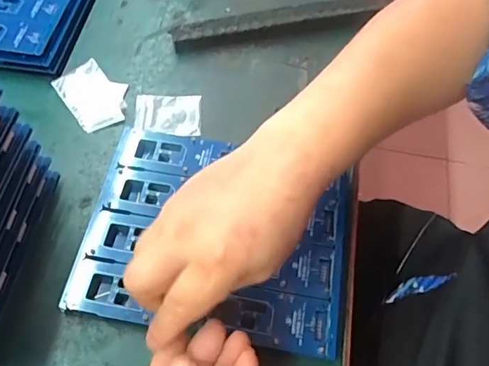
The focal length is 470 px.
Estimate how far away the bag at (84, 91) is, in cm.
43.9
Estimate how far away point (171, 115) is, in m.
0.433
